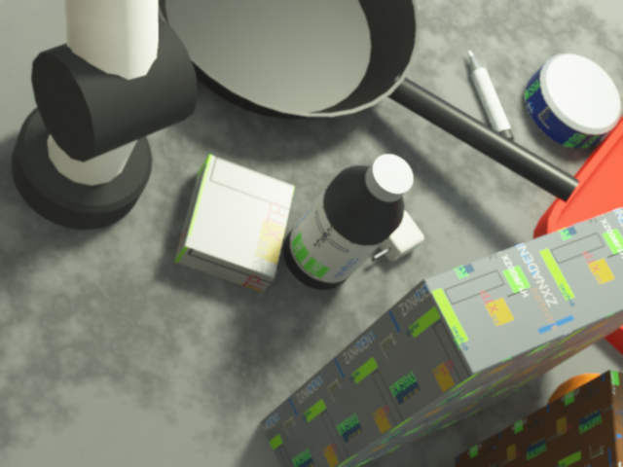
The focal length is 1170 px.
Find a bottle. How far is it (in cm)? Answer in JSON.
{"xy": [348, 222], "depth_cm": 81.5}
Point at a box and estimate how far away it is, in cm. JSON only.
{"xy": [235, 224], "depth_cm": 86.2}
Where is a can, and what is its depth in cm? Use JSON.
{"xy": [572, 101], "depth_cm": 104.2}
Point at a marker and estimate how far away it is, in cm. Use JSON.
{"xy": [489, 98], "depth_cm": 103.6}
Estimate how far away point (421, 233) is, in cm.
93.3
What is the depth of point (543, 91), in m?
1.038
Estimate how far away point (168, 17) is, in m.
0.952
